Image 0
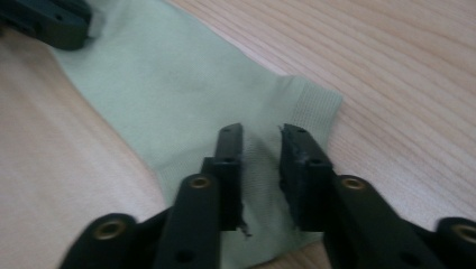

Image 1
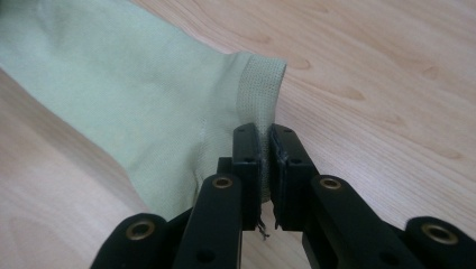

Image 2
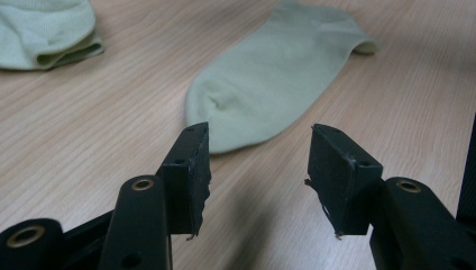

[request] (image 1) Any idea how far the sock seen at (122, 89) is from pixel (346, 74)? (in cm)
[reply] ~18.3 centimeters
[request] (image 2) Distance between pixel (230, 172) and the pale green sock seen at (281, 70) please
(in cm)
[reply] approx 9.2 centimeters
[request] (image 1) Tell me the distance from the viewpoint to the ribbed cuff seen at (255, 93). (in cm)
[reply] That's 10.8 centimeters.
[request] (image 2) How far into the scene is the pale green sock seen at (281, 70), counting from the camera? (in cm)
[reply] Somewhere near 18.2 centimeters.
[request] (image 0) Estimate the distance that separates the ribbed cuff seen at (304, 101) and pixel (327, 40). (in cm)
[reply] Best guess: 5.7 centimeters.
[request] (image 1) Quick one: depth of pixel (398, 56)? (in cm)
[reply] About 21.4 centimeters from the camera.
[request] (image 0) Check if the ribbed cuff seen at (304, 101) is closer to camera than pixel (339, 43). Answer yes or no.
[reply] yes
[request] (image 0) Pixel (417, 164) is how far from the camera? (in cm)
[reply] Maybe 11.2 centimeters.
